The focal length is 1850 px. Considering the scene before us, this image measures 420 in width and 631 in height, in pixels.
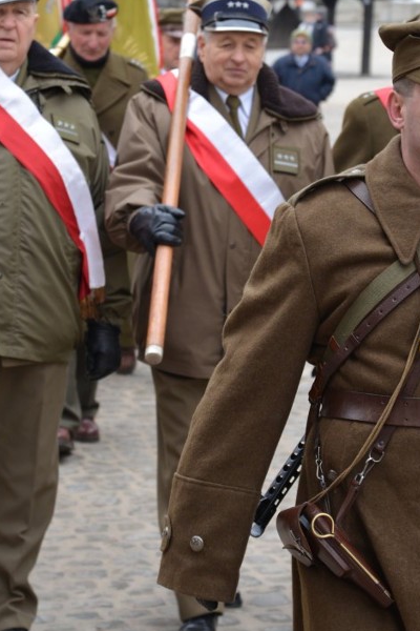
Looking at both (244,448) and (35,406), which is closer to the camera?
(244,448)

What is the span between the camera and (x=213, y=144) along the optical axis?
6104 mm

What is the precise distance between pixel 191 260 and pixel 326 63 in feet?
40.3

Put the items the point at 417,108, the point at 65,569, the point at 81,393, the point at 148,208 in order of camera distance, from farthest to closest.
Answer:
1. the point at 81,393
2. the point at 65,569
3. the point at 148,208
4. the point at 417,108

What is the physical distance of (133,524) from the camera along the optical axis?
7.52 m

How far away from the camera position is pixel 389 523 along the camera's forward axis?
3.45m

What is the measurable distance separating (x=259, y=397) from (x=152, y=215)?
2.15 metres

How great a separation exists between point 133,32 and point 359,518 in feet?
27.5

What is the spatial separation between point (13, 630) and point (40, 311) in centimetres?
100

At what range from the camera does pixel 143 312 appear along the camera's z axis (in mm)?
6070

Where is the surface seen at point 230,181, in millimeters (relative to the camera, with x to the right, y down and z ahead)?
(67, -441, 6083)

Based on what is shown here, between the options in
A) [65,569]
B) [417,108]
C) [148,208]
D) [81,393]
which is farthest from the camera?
[81,393]

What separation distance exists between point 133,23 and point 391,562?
8500mm

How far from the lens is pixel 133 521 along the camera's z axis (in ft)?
24.8

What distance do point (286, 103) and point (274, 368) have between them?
2.78m

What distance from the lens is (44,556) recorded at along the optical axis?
7065 mm

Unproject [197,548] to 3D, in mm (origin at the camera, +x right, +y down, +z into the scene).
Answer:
(-23, 456, 3647)

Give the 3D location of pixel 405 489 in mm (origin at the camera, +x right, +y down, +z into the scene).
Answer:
(366, 325, 3459)

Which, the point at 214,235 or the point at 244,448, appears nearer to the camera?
the point at 244,448

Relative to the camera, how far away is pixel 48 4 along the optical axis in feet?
38.6

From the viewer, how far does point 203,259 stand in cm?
607

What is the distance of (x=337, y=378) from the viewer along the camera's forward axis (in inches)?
140

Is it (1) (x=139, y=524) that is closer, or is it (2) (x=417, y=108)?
(2) (x=417, y=108)
